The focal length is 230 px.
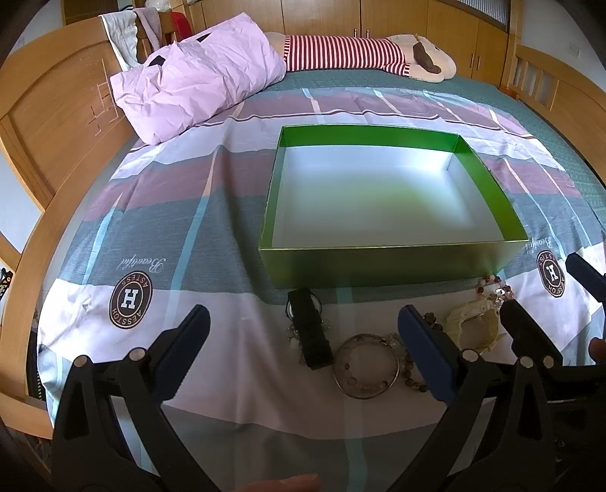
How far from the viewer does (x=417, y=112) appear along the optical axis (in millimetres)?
473

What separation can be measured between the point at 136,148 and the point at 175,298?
0.523m

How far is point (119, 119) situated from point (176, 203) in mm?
422

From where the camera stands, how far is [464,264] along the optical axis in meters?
0.191

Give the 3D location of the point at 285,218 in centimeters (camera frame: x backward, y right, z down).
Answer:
(-28.8, -2.2, -2.9)

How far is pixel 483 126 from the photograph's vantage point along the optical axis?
44.9 centimetres

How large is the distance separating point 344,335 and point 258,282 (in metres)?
0.103

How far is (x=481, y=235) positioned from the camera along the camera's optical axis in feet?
0.808

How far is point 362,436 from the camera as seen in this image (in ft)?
0.464

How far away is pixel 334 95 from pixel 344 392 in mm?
647

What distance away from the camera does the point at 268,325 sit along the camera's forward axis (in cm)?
20.8

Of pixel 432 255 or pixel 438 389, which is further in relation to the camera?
pixel 432 255

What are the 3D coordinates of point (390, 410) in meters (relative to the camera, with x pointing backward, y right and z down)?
(-0.153, 0.076, 0.147)

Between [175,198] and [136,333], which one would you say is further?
[175,198]

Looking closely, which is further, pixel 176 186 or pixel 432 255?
pixel 176 186

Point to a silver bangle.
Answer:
(366, 366)

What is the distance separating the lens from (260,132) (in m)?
0.432

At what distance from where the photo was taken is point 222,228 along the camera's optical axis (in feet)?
0.914

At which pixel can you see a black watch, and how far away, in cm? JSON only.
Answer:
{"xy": [309, 329], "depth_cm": 16.9}
